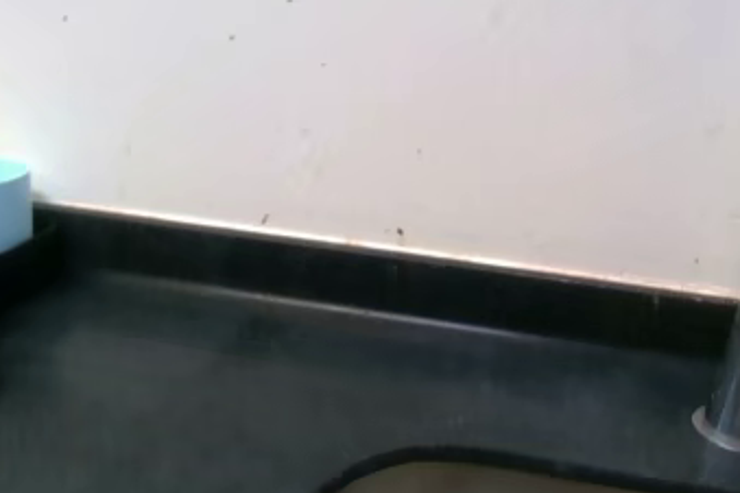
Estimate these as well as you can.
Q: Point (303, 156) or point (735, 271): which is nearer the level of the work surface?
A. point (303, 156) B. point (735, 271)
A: B
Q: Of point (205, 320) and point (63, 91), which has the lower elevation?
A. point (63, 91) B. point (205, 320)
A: B
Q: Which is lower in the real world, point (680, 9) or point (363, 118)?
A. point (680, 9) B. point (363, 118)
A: B
